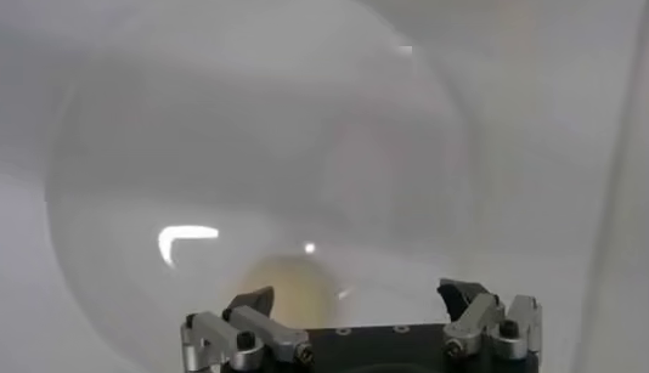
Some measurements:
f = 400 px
**Question:** How far does the bun at [292, 287] lie from the point of view of this shot?
**Answer:** 12.7 inches

**Question:** Camera-to-spot at pixel [38, 321] range?
**Answer:** 11.7 inches

**Question:** Which is closer: the spot at pixel [167, 204], the spot at pixel [590, 169]?
**Answer:** the spot at pixel [167, 204]

**Question:** what's the real distance the spot at pixel [311, 272] to the bun at [292, 287]
**Answer:** 0.8 inches

**Question:** Tell me the distance from the camera to the spot at pixel [580, 339].
**Answer:** 14.7 inches

**Question:** How far are the spot at pixel [580, 339] and the spot at pixel [167, 204] from each other?
**Answer:** 15.5 inches

